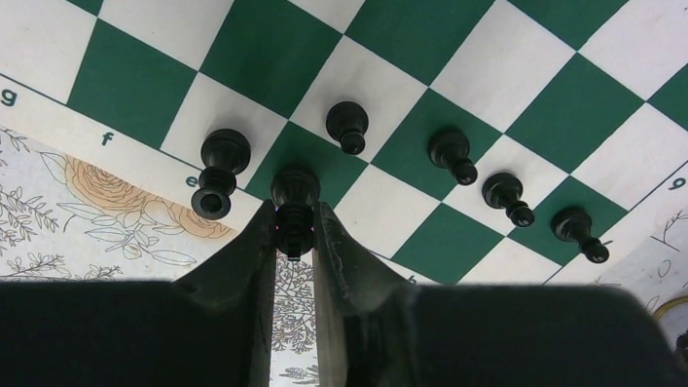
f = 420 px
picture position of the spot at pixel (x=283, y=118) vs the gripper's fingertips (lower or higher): Higher.
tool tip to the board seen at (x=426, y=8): 81 mm.
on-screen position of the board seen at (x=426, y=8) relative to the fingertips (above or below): Above.
